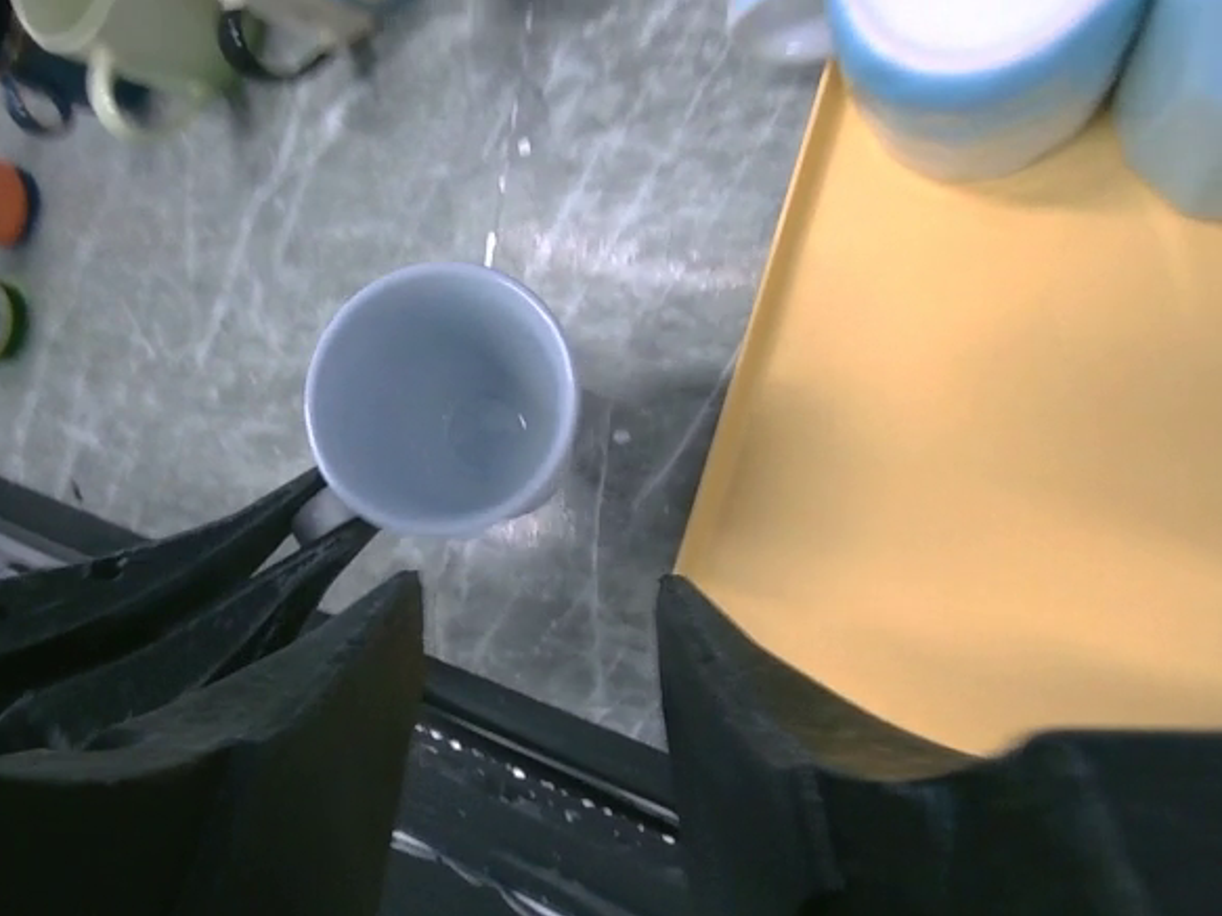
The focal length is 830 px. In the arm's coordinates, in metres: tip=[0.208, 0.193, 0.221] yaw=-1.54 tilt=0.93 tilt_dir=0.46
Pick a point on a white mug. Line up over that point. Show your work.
White mug: at (782, 26)
Where the gripper would land: (813, 511)
Error right in the image: about -0.001 m
Error up in the image: about 0.169 m
Image right, in the arm's axes = (cos(yaw), sin(yaw)) = (cos(-1.54), sin(-1.54)) = (0.031, -1.000)
Image up, in the arm's axes = (-sin(yaw), cos(yaw)) = (1.000, 0.031)
Move = error right * image right + error up * image up = -0.001 * (0.031, -1.000) + 0.169 * (1.000, 0.031) = (0.169, 0.006) m
New position = tip + move = (0.208, 0.193) + (0.169, 0.006) = (0.377, 0.199) m
Distance to move = sqrt(0.169^2 + 0.006^2) = 0.169 m
Lined up before moving (within 0.02 m)? 0.169 >= 0.02, so no
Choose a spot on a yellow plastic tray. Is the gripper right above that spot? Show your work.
Yellow plastic tray: at (958, 512)
Where the gripper would land: (813, 511)
Error right in the image: about 0.053 m
Error up in the image: about 0.001 m
Image right, in the arm's axes = (cos(yaw), sin(yaw)) = (cos(-1.54), sin(-1.54)) = (0.031, -1.000)
Image up, in the arm's axes = (-sin(yaw), cos(yaw)) = (1.000, 0.031)
Move = error right * image right + error up * image up = 0.053 * (0.031, -1.000) + 0.001 * (1.000, 0.031) = (0.003, -0.053) m
New position = tip + move = (0.208, 0.193) + (0.003, -0.053) = (0.211, 0.140) m
Distance to move = sqrt(0.003^2 + (-0.053)^2) = 0.053 m
Lined up (within 0.02 m)? 0.053 >= 0.02, so no
